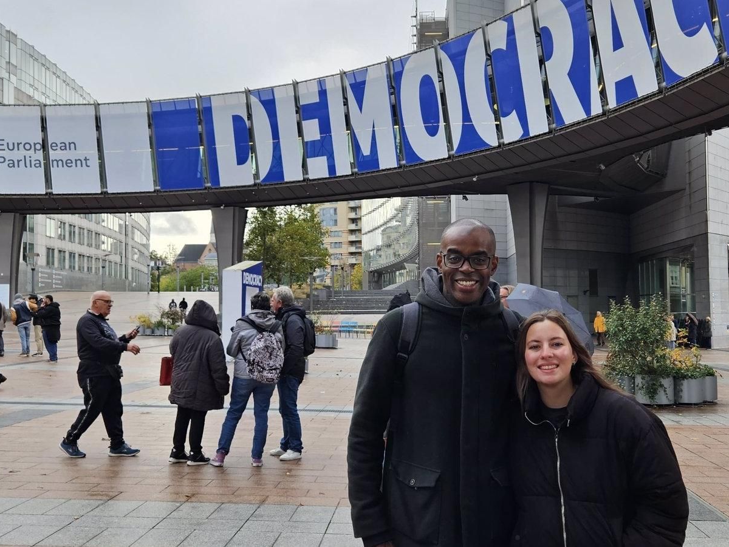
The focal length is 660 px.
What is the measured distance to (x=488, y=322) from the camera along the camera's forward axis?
7.65 feet

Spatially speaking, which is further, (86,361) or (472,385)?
(86,361)

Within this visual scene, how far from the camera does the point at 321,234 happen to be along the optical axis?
224ft

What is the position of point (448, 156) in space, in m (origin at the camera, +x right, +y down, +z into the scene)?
(3.38, -4.73, 26.45)

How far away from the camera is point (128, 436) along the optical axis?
834 cm

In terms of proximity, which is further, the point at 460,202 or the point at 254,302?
the point at 460,202

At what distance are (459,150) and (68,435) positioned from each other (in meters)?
21.1

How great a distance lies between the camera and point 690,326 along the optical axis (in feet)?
90.7

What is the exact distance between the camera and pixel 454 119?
25801 millimetres

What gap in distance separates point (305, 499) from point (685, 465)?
3973 millimetres

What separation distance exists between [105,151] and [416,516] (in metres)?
33.6

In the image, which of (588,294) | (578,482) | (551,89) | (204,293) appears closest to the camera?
(578,482)

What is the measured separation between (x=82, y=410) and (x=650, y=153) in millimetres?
31839

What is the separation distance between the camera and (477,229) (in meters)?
2.31

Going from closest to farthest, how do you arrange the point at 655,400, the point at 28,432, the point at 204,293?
1. the point at 28,432
2. the point at 655,400
3. the point at 204,293

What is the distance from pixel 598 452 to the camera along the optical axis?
85.2 inches

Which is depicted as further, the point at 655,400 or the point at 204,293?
the point at 204,293

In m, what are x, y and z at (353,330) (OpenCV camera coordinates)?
(-0.63, 3.25, 37.63)

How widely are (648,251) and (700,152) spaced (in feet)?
29.4

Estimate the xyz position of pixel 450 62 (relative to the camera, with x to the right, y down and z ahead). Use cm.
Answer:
(333, -816, 2528)

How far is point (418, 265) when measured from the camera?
2076 inches

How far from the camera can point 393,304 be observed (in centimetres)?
779

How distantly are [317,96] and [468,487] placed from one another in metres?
28.1
